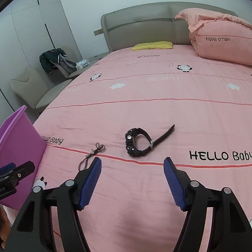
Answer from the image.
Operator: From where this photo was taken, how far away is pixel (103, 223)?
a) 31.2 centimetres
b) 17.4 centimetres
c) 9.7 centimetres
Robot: b
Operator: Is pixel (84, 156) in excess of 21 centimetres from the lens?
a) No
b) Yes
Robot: b
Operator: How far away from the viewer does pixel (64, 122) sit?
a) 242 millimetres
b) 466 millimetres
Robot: b
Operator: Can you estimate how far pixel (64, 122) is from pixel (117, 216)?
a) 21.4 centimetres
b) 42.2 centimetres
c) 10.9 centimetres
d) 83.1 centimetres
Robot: b
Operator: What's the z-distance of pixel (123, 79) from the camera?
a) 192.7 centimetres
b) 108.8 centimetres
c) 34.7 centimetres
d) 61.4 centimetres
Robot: d
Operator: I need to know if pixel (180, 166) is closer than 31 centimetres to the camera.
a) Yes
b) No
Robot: a
